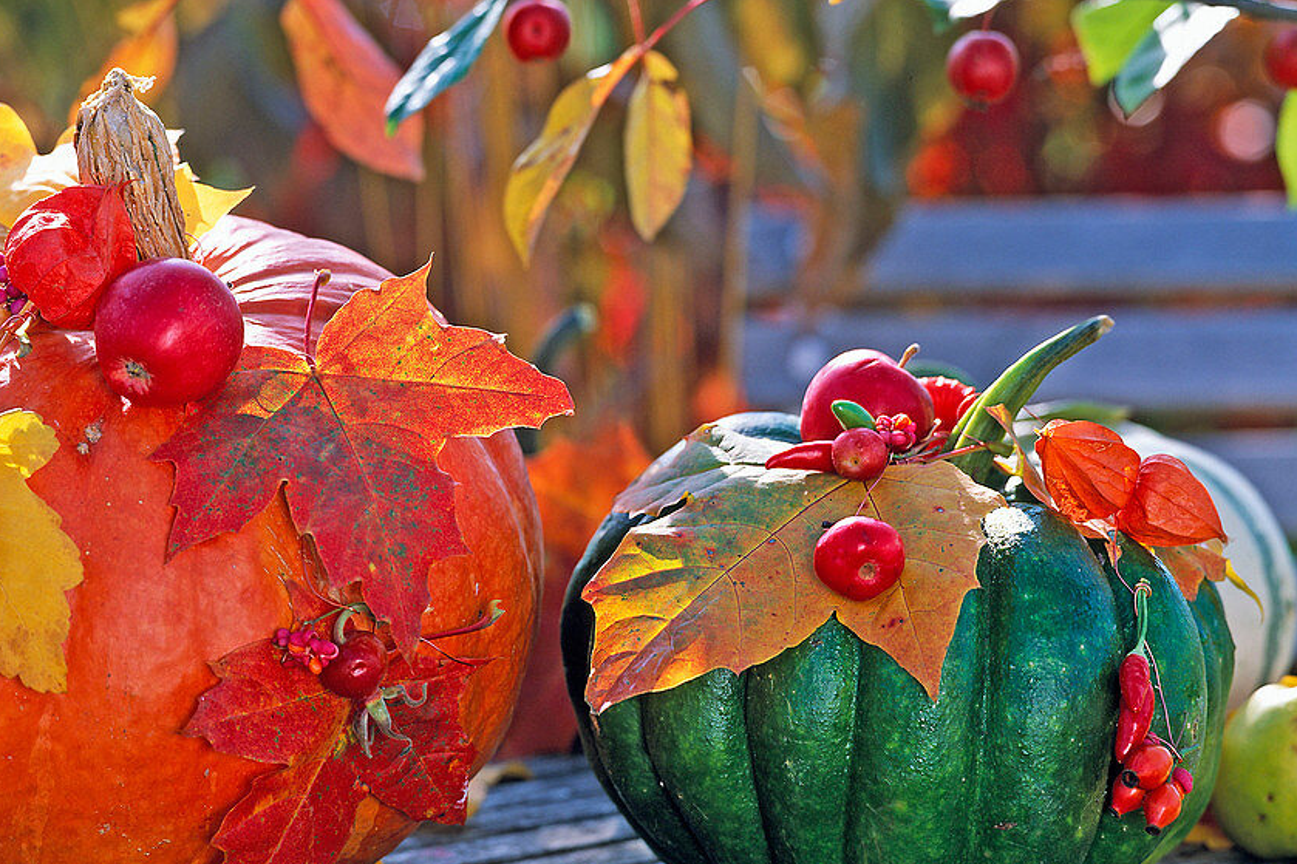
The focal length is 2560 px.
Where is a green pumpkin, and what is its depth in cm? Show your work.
Location: (906, 759)
Edge pixels: (605, 785), (1222, 699)
Apparent size = √((1222 - 605)² + (785 - 699)²) = 623 px
Actual size ≈ 20.7 cm
Depth = focal length · actual size / apparent size = 2560 · 20.7 / 623 = 85.1 cm
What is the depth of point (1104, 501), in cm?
86.2
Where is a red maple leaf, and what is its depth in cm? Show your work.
Location: (357, 441)
Edge pixels: (170, 530), (524, 363)
Apparent size = √((524 - 170)² + (530 - 363)²) = 391 px
Actual size ≈ 12.6 cm
Depth = focal length · actual size / apparent size = 2560 · 12.6 / 391 = 82.5 cm
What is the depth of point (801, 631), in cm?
82.4
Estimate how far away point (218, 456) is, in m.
0.82
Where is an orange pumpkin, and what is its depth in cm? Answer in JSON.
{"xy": [129, 639], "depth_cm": 82.7}
